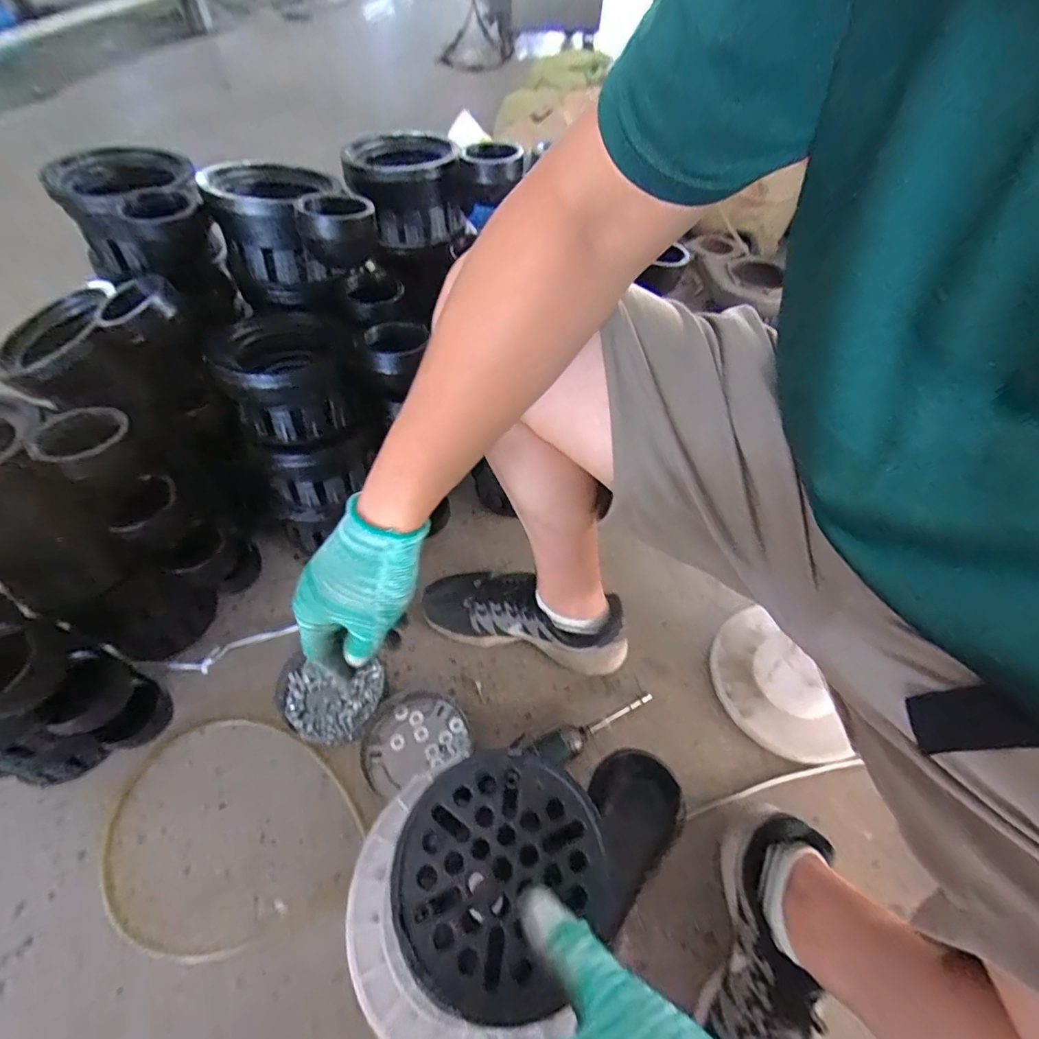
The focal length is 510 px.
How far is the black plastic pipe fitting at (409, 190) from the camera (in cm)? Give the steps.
Edge pixels: (341, 167), (459, 167)
Actual size ≈ 15.1 cm
Apparent size = 459 − 341 = 118 px
Depth = focal length × actual size ÷ apparent size = 510 × 15.1 ÷ 118 = 65.3 cm
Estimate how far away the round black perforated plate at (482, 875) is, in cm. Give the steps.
Edge pixels: (498, 749), (498, 1027)
Actual size ≈ 17.5 cm
Apparent size = 1027 − 749 = 278 px
Depth = focal length × actual size ÷ apparent size = 510 × 17.5 ÷ 278 = 32.1 cm
